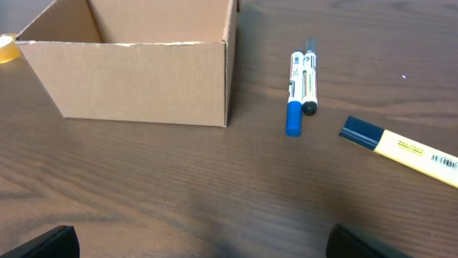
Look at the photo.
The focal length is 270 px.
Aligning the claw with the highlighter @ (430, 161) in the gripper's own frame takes 19.8 cm right and 3.4 cm down.
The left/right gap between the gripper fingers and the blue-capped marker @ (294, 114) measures 9.5 cm right.
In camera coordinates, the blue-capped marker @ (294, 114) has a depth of 27.0 cm.
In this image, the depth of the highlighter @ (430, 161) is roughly 22.6 cm.
